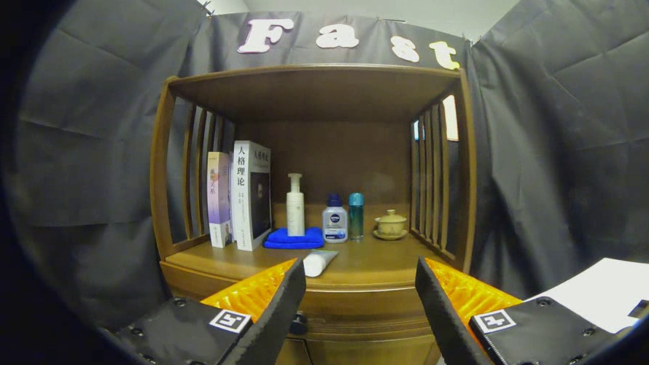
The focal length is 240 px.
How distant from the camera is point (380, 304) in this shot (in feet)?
1.04

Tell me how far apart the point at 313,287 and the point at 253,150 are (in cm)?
34.8

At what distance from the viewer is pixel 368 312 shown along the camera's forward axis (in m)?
0.32

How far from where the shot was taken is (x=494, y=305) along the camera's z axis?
7.0 cm

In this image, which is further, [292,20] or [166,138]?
[292,20]

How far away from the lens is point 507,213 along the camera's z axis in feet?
2.69

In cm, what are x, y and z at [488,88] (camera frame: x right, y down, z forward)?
(95.4, -63.8, 107.0)

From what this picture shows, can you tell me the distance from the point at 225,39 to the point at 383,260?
4.602ft

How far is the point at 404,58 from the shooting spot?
3.792ft

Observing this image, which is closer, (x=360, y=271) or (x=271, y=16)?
(x=360, y=271)

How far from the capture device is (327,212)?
0.57 m

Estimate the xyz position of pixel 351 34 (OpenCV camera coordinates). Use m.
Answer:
(0.116, -0.983, 1.138)

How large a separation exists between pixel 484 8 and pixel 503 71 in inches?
43.03

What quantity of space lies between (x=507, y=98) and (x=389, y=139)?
94.1cm

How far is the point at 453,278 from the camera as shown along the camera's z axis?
0.10 m

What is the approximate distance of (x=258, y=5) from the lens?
1.37 m

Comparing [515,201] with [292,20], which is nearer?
[515,201]

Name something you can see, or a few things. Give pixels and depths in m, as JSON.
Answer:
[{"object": "wooden cabinet", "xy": [360, 332], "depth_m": 0.318}, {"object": "countertop", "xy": [389, 259], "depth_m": 0.443}, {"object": "blue cloth", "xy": [286, 241], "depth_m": 0.527}, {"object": "pump bottle", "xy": [295, 205], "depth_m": 0.585}, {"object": "drawer", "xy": [360, 303], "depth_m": 0.318}, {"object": "lidded cup", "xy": [391, 224], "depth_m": 0.569}]
